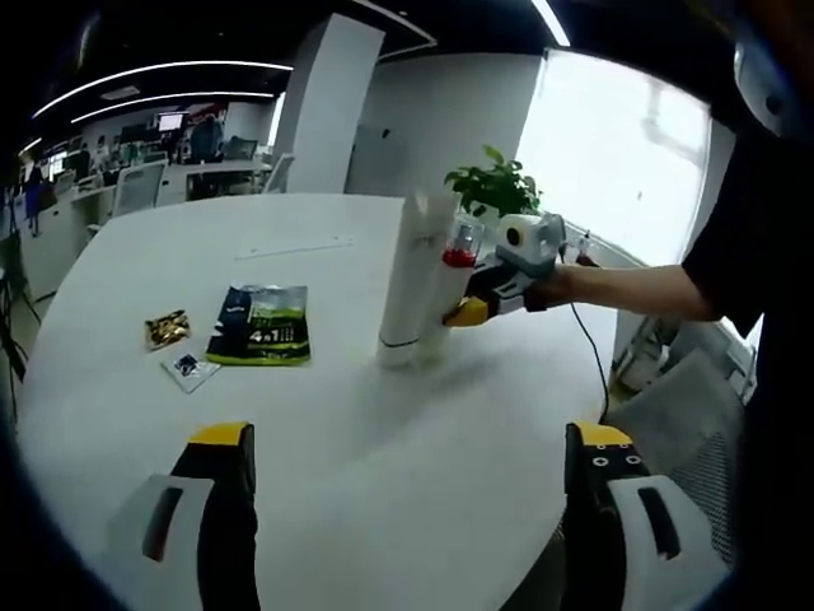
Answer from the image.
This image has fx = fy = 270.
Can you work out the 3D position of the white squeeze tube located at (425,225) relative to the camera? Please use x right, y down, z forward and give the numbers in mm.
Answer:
(11, -65, 212)
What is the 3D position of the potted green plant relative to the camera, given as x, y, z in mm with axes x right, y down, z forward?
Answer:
(319, -433, 887)
